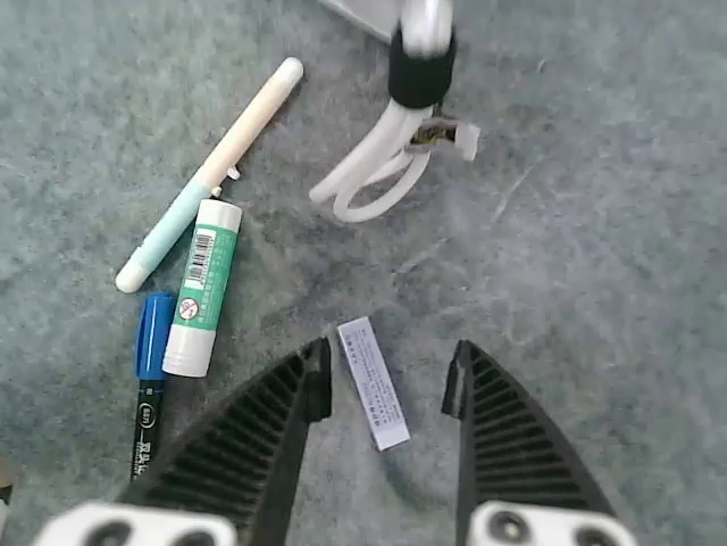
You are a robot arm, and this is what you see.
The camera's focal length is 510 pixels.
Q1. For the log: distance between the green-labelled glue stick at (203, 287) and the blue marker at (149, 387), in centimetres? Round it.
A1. 5 centimeters

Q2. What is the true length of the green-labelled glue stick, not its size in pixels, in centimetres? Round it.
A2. Probably 8 centimeters.

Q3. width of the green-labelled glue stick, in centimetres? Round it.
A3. Somewhere near 2 centimeters.

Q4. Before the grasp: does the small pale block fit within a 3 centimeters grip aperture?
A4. yes

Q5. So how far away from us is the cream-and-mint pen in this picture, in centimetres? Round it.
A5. Around 26 centimeters.

